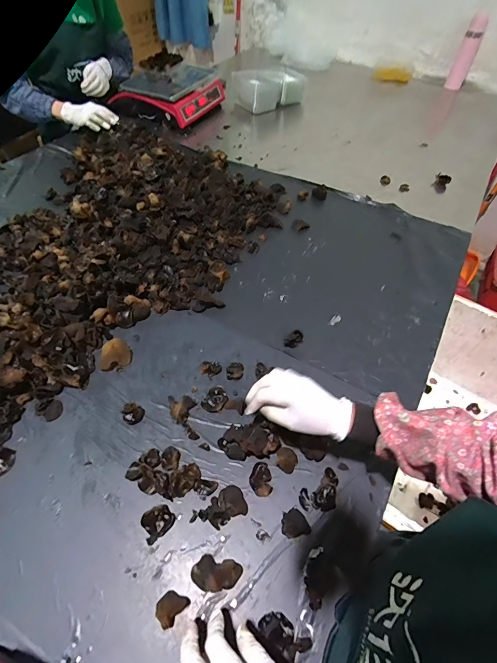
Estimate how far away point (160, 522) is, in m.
0.458
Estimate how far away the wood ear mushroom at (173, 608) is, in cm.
40.8
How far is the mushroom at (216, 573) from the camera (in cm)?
43.1
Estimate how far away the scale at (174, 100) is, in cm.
124.2
